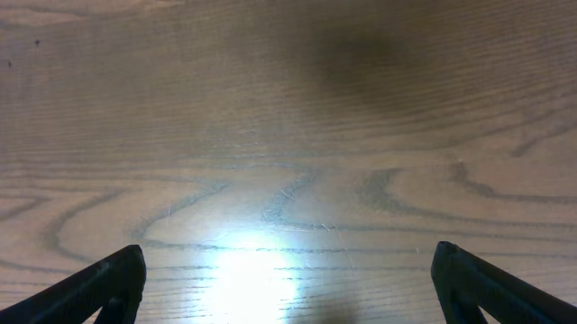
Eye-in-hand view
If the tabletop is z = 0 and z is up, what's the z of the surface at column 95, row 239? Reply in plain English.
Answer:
It's 0.0 in up.
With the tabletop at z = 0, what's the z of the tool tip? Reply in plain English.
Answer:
The tips are 7.0 in up.
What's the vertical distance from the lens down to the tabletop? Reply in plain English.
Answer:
It's 10.8 in up.
